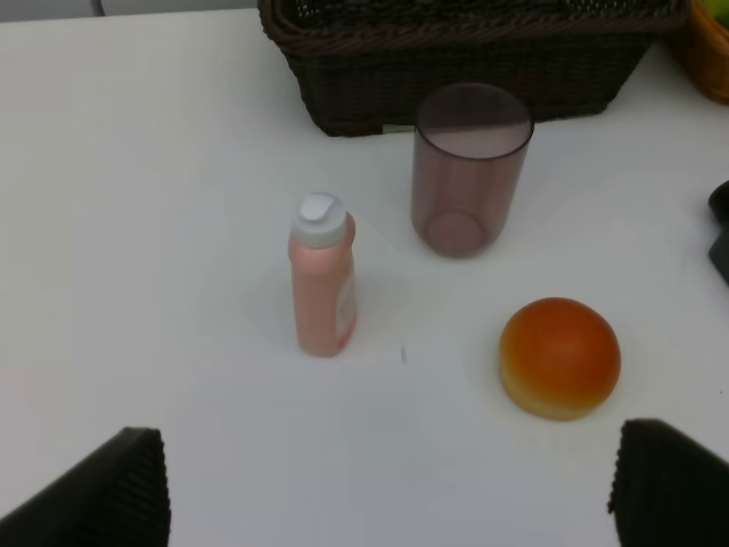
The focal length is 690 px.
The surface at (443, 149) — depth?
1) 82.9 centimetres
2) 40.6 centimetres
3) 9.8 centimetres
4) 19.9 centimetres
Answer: 2
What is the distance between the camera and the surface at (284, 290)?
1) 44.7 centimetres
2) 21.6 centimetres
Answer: 1
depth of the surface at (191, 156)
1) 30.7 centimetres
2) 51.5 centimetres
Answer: 2
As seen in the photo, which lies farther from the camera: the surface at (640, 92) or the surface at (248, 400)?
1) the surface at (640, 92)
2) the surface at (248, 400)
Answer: 1
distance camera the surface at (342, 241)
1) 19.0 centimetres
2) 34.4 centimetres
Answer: 2
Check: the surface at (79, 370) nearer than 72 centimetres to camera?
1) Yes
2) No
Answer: 1
